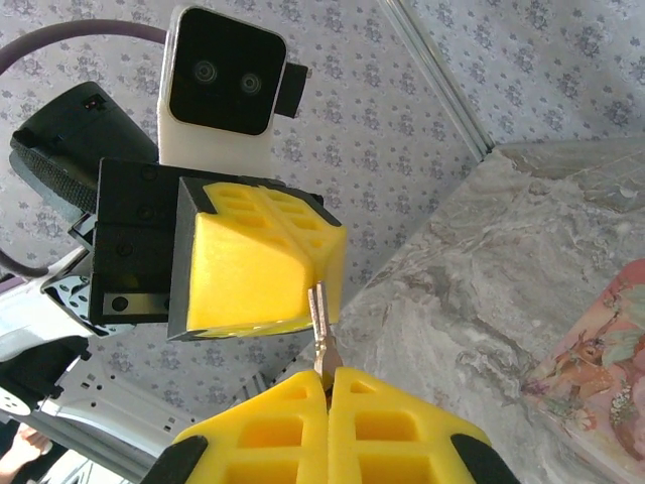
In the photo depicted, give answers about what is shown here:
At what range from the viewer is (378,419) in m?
0.072

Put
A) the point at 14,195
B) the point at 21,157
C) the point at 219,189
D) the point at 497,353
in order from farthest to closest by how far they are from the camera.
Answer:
the point at 14,195, the point at 497,353, the point at 21,157, the point at 219,189

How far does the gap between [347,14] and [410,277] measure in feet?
1.746

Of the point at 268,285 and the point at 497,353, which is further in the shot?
the point at 497,353

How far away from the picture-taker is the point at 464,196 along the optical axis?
2.664 feet

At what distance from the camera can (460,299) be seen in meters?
0.610

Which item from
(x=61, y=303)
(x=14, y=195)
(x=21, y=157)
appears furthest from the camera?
(x=14, y=195)

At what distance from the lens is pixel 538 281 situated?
537 mm

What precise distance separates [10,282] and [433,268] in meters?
0.601

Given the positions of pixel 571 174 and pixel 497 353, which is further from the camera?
pixel 571 174

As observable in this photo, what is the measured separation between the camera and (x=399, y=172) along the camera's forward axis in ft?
2.892

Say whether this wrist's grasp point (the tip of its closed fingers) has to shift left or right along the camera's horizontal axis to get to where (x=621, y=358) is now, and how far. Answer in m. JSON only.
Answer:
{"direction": "right", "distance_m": 0.244}

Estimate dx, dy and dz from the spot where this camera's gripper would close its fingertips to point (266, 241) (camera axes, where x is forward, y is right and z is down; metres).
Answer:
(0.013, -0.016, -0.036)

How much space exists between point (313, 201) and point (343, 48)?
0.731 metres

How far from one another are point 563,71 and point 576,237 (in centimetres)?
29.4

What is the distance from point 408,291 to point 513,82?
0.444 meters

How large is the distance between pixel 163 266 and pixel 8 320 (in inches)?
10.40

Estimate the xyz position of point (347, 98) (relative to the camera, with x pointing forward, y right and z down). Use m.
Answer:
(0.808, 0.048, -0.296)

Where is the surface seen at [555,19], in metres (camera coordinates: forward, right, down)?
(0.591, 0.352, -0.338)

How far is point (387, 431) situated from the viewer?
0.238 ft

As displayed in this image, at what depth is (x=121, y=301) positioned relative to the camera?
159 mm

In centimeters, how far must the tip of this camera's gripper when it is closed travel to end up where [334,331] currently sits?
69.4

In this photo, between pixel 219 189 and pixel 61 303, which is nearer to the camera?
pixel 219 189

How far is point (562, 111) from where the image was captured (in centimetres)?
70.1

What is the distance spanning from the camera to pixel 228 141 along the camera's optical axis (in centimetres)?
16.6

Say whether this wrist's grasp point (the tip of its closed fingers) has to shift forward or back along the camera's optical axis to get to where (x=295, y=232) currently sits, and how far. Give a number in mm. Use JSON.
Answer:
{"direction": "forward", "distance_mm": 25}

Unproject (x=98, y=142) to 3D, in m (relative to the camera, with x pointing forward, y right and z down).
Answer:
(0.207, -0.119, -0.053)
